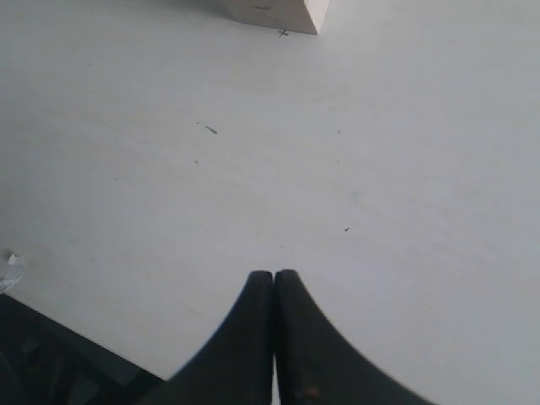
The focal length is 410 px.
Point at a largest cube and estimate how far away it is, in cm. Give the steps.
Pixel: (278, 13)
Opposite edges: (233, 17), (324, 17)
Apparent span = 324 - 233 = 91 px
Actual span ~ 8.3 cm
Distance = focal length * actual span / apparent span = 410 * 8.3 / 91 = 37.4 cm
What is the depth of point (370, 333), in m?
0.31
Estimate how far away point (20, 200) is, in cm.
44.2
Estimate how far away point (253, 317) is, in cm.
8.9
